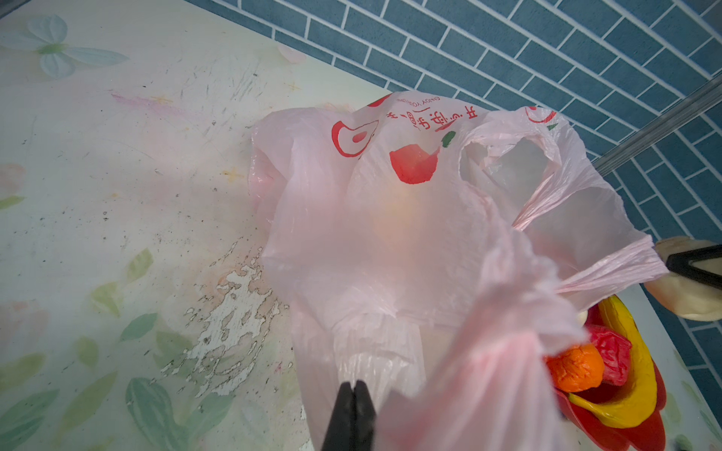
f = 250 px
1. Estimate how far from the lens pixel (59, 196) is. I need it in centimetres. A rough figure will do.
Roughly 23 centimetres from the viewpoint.
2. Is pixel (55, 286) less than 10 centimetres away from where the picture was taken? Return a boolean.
False
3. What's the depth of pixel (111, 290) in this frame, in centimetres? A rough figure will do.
It's about 21 centimetres away.
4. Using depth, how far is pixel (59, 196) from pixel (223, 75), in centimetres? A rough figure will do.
27 centimetres or so.
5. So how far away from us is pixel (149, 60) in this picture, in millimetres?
Somewhere near 352 millimetres.
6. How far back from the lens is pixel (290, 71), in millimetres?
Depth: 460 millimetres.
